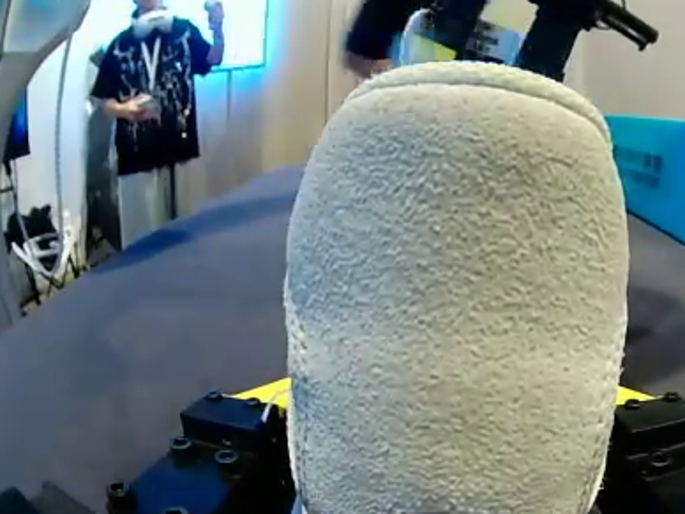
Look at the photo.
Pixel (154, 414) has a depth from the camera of 15.4 centimeters.
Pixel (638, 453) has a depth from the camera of 5.3 centimeters.
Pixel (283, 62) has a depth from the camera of 179.6 centimeters.
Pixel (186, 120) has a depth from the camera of 138.2 centimeters.
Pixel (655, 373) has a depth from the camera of 13.3 centimeters.
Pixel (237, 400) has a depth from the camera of 9.3 centimeters.
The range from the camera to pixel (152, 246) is 39.0 centimeters.
